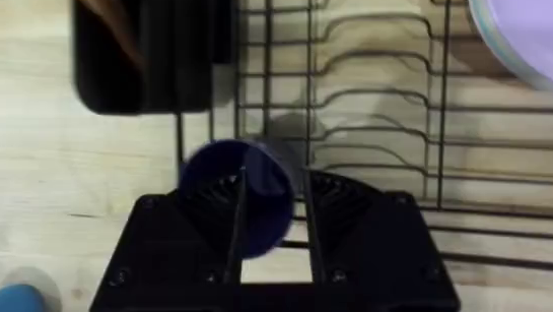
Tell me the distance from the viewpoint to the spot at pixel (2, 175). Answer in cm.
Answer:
About 40.0 cm
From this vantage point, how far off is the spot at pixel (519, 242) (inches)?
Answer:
About 12.5 in
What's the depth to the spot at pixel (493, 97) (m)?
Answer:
About 0.309 m
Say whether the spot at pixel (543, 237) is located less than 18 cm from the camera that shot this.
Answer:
No
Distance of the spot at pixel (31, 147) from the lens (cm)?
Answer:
About 39.0 cm
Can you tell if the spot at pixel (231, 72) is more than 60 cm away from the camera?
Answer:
No
